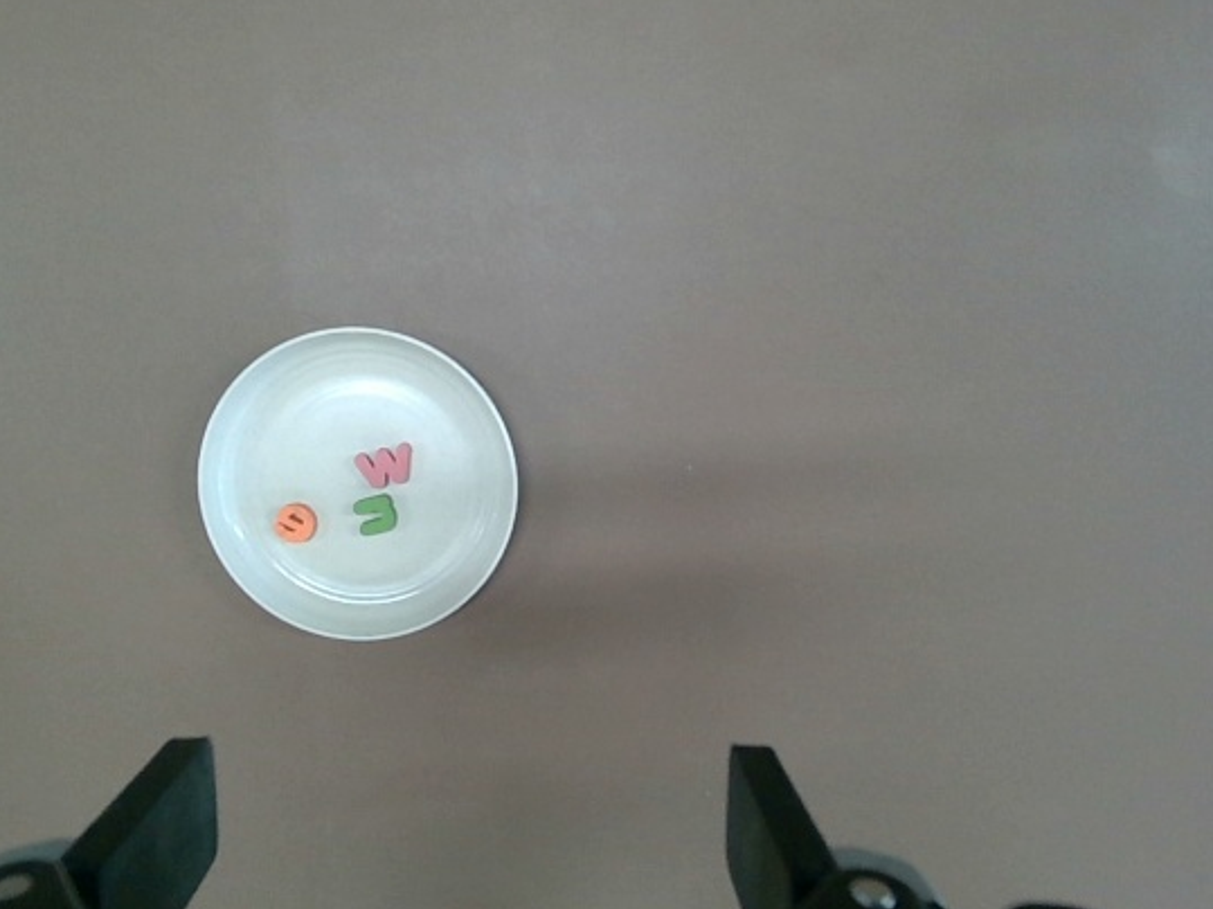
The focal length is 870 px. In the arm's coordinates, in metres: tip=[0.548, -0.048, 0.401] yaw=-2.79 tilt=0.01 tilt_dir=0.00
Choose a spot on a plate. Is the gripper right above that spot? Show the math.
Plate: at (358, 457)
Going straight down, the gripper lands at: (518, 467)
Gap right in the image ~ -0.100 m
Gap up in the image ~ 0.008 m
Image right, in the arm's axes = (cos(yaw), sin(yaw)) = (cos(-2.79), sin(-2.79)) = (-0.939, -0.344)
Image up, in the arm's axes = (-sin(yaw), cos(yaw)) = (0.344, -0.939)
Move = gap right * image right + gap up * image up = -0.100 * (-0.939, -0.344) + 0.008 * (0.344, -0.939) = (0.097, 0.027) m
Target = tip + move = (0.548, -0.048) + (0.097, 0.027) = (0.645, -0.021) m
Length of the move = sqrt(0.097**2 + 0.027**2) = 0.101 m
Lined up (within 0.02 m)? 0.101 >= 0.02, so no
